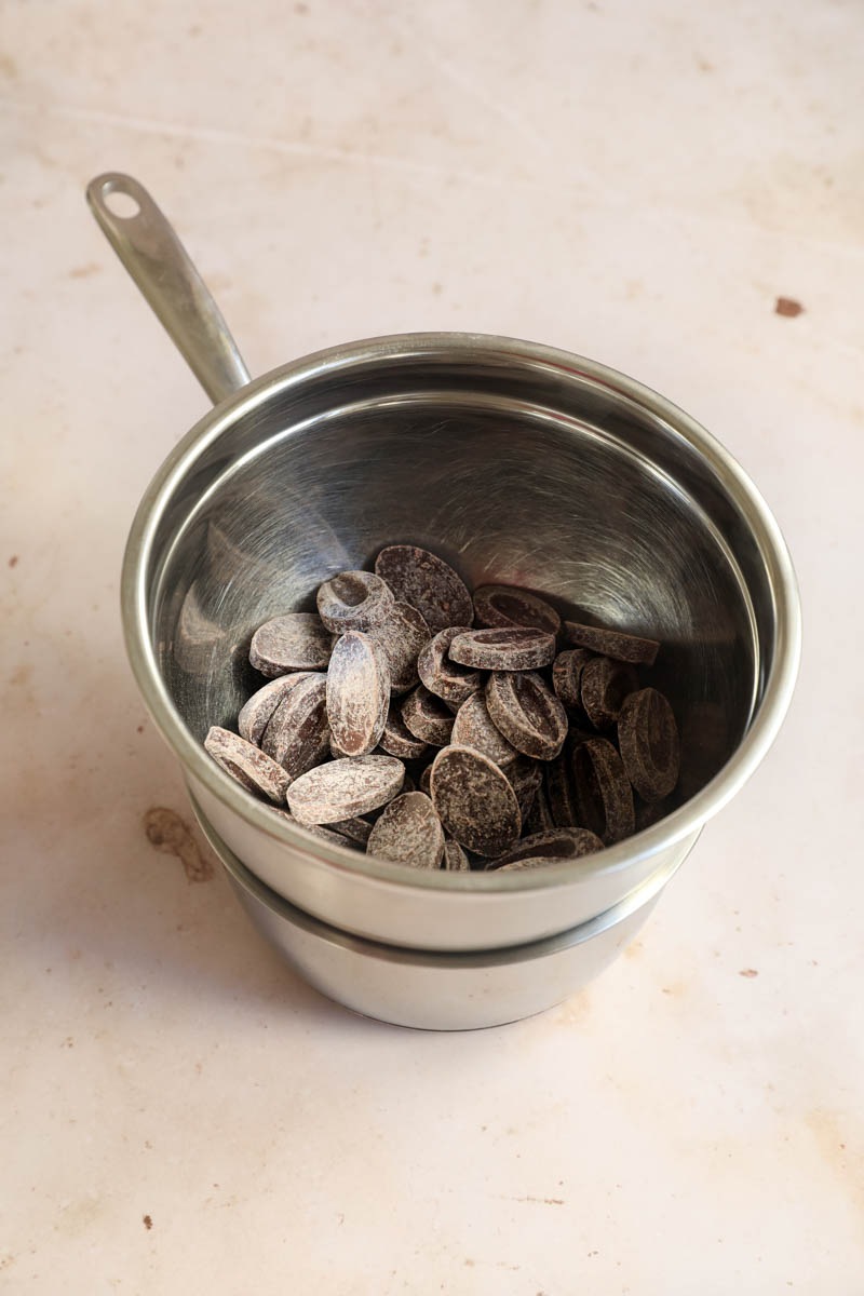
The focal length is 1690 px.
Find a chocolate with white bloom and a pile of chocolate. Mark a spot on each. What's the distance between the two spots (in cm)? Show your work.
Chocolate with white bloom: pixel (358, 692), depth ≈ 47.5 cm
Pile of chocolate: pixel (449, 724), depth ≈ 48.9 cm
Difference in the image plane ≈ 2.8 cm
Depth difference = 48.9 − 47.5 = 1.4 cm
Distance = √(difference in the image plane² + depth difference²) = √(2.8² + 1.4²) = 3.1 cm
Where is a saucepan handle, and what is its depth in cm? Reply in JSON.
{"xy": [170, 283], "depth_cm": 47.3}
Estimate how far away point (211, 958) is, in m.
0.49
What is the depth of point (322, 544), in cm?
51.3
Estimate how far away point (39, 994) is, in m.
0.48
